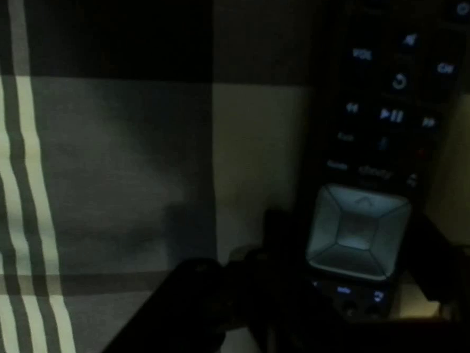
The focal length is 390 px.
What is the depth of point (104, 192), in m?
0.14
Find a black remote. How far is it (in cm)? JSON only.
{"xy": [401, 28], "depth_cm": 11.5}
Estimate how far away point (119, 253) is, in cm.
15.2
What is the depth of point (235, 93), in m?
0.13
